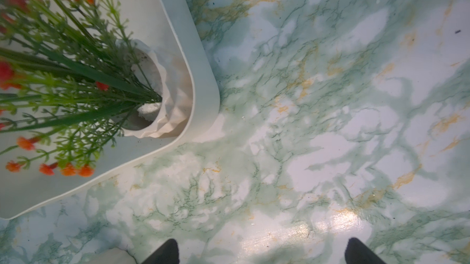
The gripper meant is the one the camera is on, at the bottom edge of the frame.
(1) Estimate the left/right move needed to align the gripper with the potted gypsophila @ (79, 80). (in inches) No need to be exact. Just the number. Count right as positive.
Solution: -5
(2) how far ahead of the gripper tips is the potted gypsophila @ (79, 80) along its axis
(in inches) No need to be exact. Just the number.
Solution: 2
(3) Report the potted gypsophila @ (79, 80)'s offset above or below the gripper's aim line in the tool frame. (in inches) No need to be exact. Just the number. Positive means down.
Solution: -3
